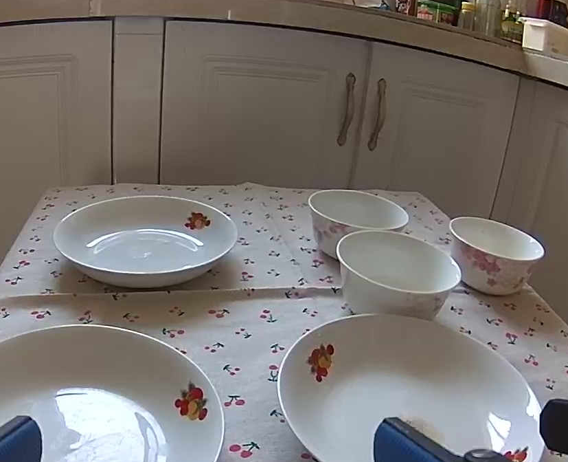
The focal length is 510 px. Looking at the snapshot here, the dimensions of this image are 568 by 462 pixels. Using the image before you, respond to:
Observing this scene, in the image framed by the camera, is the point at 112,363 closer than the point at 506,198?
Yes

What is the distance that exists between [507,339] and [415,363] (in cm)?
12.8

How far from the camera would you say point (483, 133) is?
3.456ft

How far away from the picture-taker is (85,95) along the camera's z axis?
82.6cm

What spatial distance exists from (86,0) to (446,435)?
77.5 centimetres

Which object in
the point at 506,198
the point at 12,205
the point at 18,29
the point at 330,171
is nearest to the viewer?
the point at 18,29

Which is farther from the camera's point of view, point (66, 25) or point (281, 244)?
point (66, 25)

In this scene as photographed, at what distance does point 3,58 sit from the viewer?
756 mm

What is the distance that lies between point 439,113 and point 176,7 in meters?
0.554

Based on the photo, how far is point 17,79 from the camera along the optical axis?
0.778 metres

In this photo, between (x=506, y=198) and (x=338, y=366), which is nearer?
(x=338, y=366)

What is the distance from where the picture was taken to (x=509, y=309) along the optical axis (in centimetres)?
48.4

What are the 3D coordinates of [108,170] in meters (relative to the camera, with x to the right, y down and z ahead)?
(-0.315, -0.116, 0.892)

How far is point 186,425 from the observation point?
0.280 metres

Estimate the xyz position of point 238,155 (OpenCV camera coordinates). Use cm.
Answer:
(-8.2, -14.1, 94.4)

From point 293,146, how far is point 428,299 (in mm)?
623

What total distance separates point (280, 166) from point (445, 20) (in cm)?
66.8

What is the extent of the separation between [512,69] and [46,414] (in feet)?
3.363

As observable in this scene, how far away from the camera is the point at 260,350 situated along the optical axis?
380 mm

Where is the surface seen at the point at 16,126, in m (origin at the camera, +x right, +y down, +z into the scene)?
(-0.465, -0.200, 0.810)

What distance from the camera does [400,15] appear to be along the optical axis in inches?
33.97

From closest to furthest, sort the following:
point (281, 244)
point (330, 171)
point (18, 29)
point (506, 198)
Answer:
point (281, 244) → point (18, 29) → point (330, 171) → point (506, 198)

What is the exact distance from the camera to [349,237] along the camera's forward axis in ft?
1.504
